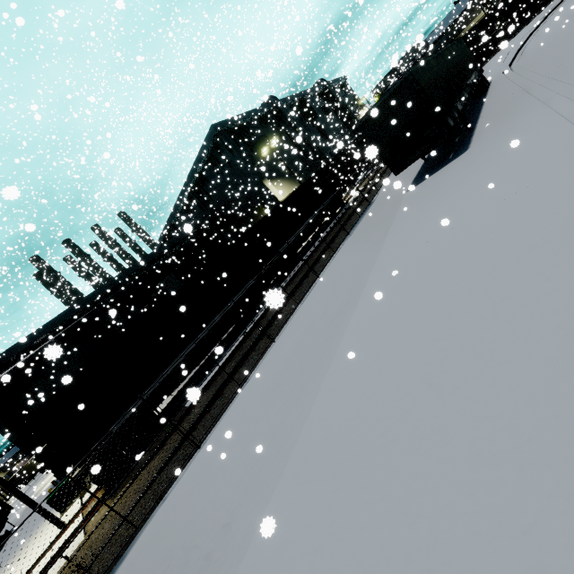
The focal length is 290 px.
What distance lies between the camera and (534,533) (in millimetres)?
2029

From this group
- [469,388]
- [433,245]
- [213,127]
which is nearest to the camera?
[469,388]

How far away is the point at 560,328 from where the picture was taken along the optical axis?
3018 millimetres

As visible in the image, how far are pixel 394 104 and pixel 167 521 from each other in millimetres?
14226

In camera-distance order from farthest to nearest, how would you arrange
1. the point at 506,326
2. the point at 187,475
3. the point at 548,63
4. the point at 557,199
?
the point at 548,63, the point at 187,475, the point at 557,199, the point at 506,326

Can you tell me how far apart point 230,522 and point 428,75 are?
15801 millimetres

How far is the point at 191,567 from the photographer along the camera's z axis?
488cm

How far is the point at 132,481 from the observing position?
31.0 ft

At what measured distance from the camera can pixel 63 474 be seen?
22422 mm

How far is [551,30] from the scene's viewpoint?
19.7 m

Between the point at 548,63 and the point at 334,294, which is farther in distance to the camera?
the point at 548,63

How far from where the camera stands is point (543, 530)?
6.57 feet

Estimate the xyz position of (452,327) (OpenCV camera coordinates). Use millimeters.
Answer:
(2412, 595, 4184)

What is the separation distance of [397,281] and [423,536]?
5.01 meters

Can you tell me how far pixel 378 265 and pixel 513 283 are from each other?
4.59 meters

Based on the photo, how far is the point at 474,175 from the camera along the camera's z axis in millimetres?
8352

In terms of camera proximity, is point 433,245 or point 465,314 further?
point 433,245

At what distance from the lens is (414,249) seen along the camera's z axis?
7.38 meters

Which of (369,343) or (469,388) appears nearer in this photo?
(469,388)

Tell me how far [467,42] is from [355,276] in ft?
163

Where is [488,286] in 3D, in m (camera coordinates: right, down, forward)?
(3.01, -0.01, 4.29)

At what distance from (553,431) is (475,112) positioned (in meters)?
18.8

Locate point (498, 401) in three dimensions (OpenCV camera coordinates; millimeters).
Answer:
(2145, 1161, 2914)
